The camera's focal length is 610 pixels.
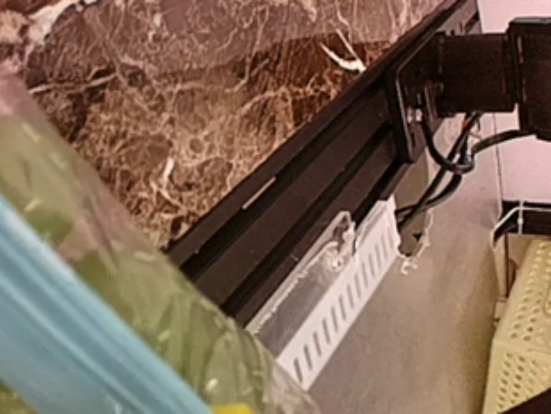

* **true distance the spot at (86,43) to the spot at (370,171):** 23 centimetres
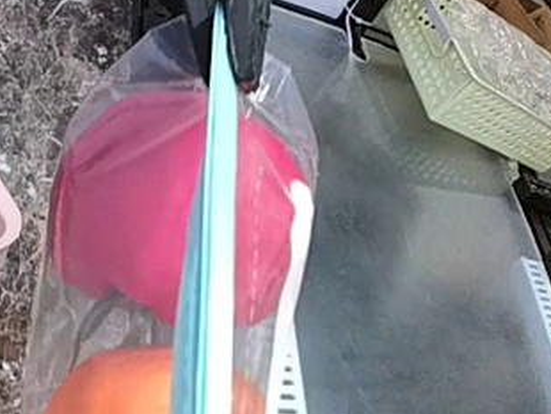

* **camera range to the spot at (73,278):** 16 centimetres
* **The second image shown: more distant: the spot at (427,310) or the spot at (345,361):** the spot at (427,310)
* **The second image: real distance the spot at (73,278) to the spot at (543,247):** 68 centimetres
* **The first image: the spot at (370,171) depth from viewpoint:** 38 centimetres
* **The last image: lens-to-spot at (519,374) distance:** 55 centimetres
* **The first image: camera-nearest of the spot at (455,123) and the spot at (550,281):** the spot at (455,123)
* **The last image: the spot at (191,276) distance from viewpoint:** 11 centimetres
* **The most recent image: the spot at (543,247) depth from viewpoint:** 71 centimetres
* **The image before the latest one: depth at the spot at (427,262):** 48 centimetres
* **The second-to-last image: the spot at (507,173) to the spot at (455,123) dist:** 23 centimetres
